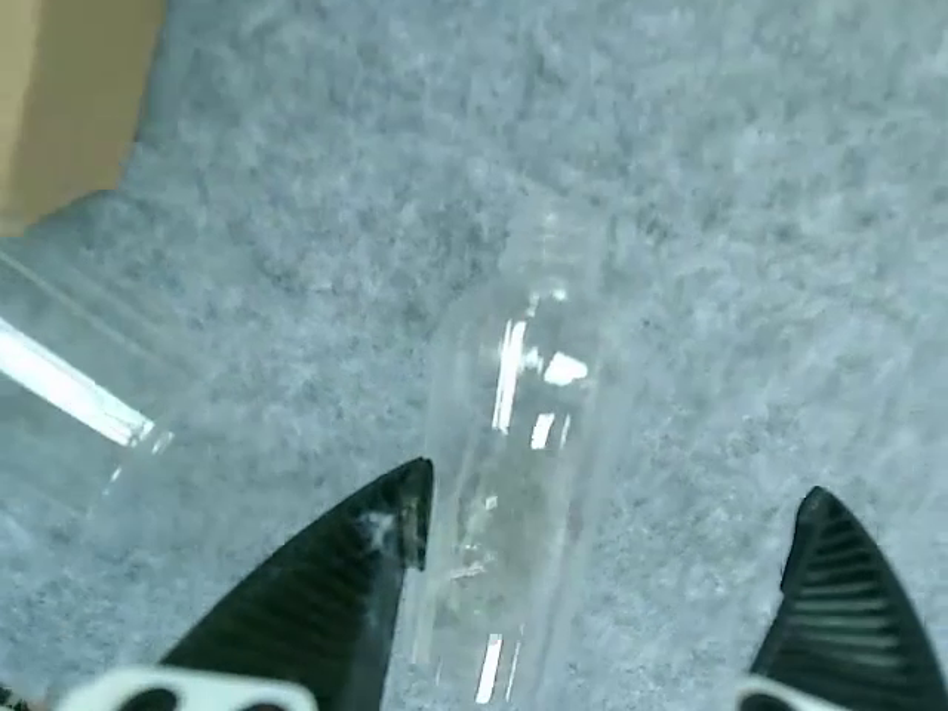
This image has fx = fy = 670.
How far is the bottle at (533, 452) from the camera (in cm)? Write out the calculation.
Actual size ≈ 4.8 cm
Edges: (425, 442), (612, 461)
Apparent size = √((612 - 425)² + (461 - 442)²) = 188 px
Distance from the camera = focal length × actual size / apparent size = 670 × 4.8 / 188 = 17.1 cm
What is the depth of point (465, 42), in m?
0.130
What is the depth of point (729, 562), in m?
0.178
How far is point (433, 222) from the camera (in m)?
0.145
